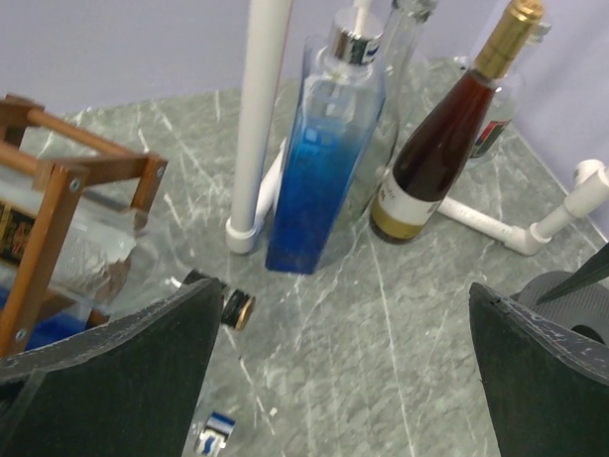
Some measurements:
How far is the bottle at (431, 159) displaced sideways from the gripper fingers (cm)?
7.7 centimeters to the right, approximately.
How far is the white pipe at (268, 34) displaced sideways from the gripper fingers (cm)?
5.4 centimeters to the left, approximately.
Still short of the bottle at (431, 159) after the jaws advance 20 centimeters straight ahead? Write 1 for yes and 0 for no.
1
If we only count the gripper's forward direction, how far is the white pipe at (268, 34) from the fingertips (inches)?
Still 7.4 inches.
